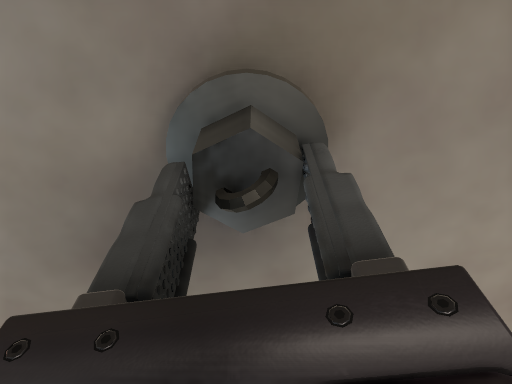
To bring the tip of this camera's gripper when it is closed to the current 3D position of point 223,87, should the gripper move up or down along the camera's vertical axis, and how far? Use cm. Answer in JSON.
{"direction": "up", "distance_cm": 4.0}

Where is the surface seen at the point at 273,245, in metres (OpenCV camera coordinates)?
(0.012, 0.037, 0.231)

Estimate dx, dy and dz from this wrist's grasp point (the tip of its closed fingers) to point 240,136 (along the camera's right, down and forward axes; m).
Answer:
(-0.002, -0.016, -0.024)

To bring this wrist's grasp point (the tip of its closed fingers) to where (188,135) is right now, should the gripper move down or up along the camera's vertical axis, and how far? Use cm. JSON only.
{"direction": "up", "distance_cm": 2.1}

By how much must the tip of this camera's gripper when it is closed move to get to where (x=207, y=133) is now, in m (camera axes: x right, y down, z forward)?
(-0.017, -0.020, -0.007)

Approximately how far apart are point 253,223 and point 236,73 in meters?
0.067

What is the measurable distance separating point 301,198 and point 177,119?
0.075 meters

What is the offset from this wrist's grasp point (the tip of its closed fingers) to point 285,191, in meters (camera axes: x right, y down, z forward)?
(0.016, 0.006, -0.010)

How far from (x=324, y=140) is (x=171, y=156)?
75 mm

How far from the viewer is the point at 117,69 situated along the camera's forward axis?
16.8 cm

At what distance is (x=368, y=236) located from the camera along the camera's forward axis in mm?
89

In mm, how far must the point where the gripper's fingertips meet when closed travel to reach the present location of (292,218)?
74

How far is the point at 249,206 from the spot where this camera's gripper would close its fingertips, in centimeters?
2.6

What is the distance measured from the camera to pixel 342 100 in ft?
0.580

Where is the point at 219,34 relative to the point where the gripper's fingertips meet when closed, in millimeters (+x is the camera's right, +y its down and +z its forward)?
(-14, -69, 6)

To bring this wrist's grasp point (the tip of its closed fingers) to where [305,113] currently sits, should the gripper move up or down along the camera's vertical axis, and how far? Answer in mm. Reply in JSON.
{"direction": "up", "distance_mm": 30}

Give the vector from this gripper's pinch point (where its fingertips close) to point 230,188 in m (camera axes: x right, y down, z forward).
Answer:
(-0.007, 0.004, -0.011)

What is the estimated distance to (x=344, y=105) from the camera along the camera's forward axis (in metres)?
0.178

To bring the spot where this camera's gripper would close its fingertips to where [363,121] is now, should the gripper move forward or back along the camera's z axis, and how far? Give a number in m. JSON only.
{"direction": "forward", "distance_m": 0.030}

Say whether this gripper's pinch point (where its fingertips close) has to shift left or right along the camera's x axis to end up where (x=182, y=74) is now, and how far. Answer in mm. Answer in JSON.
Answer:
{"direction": "left", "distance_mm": 33}
